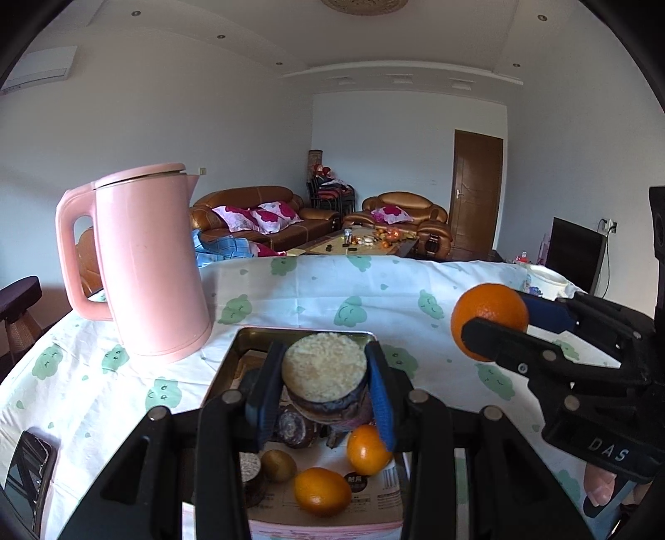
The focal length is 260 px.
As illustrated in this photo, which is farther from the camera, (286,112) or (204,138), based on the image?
(286,112)

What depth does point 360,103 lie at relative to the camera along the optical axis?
3.671 m

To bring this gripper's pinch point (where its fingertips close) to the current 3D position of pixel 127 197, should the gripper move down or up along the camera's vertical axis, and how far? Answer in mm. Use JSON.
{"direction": "up", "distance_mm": 121}

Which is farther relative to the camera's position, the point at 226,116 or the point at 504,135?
the point at 504,135

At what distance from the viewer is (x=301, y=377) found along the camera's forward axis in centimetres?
9.8

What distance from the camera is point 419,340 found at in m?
0.326

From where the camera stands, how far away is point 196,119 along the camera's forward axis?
2.106 meters

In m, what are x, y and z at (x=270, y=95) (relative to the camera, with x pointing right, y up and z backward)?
(-0.827, 2.827, -2.974)

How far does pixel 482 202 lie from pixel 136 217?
4.520 metres

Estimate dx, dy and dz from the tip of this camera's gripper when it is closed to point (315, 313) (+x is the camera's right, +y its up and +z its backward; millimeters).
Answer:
(-15, -10, -252)

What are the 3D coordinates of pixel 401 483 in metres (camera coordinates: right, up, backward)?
(0.057, -0.150, -0.142)

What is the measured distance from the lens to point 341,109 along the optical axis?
383.8cm

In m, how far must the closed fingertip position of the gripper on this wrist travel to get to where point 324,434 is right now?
0.113

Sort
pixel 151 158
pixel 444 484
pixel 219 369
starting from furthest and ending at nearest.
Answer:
pixel 151 158 → pixel 219 369 → pixel 444 484

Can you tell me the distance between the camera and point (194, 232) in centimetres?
125.3

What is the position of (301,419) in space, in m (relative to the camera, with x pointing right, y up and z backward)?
(-0.018, -0.104, -0.177)

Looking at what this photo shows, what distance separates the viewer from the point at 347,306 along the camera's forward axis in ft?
1.283

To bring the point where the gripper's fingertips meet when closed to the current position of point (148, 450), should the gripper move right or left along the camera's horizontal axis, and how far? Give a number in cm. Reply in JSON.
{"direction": "left", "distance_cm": 4.9}

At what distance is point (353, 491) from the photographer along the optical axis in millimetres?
142

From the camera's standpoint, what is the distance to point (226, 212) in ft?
7.510

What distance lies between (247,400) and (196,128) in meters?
3.057

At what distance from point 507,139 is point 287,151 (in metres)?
3.739

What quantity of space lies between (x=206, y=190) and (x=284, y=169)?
1594mm

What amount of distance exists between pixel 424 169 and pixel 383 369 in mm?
4392

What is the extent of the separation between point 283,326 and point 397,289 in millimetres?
203

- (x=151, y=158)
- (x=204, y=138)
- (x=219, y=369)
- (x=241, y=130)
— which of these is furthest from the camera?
(x=241, y=130)

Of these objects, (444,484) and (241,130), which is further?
(241,130)
